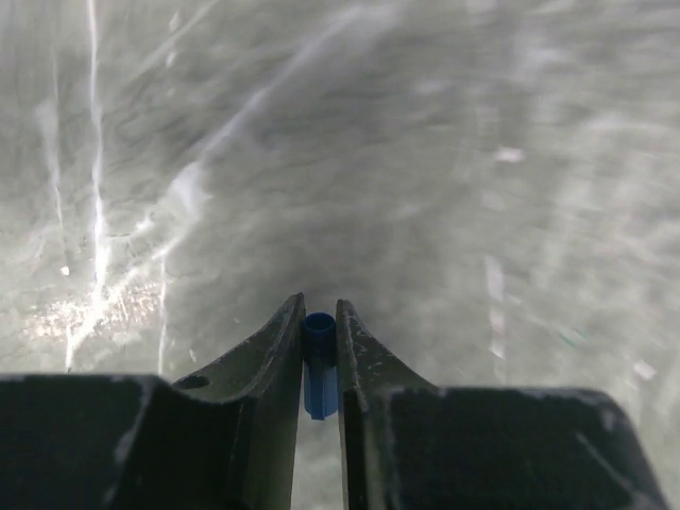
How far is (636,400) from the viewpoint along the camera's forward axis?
0.711ft

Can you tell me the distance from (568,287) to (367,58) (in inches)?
5.25

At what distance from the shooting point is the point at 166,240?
0.459 ft

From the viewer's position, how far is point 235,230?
0.145 m

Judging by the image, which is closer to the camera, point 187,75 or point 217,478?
point 217,478

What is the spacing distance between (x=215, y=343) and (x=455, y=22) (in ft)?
0.474

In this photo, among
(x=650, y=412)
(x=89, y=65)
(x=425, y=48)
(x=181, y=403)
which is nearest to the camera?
(x=181, y=403)

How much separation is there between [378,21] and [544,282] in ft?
0.417

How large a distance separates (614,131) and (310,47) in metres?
0.133

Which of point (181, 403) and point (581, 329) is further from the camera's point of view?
point (581, 329)

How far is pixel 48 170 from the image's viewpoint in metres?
0.126

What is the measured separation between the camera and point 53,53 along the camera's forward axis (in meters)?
0.120

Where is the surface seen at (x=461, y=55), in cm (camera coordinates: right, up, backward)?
(4.5, 7.4, -15.0)

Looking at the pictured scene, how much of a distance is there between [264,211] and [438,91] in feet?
0.253

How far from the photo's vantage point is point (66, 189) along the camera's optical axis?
5.07 inches

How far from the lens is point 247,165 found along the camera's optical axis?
14.1 cm

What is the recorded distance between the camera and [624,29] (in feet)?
0.539

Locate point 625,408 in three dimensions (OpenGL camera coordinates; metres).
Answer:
(0.150, -0.079, -0.216)

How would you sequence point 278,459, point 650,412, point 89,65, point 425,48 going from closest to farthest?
point 278,459, point 89,65, point 425,48, point 650,412

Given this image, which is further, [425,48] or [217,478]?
[425,48]

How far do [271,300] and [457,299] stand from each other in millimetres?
77

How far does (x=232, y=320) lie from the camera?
152 mm

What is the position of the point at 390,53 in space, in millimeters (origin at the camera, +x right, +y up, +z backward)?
(18, 71, -144)
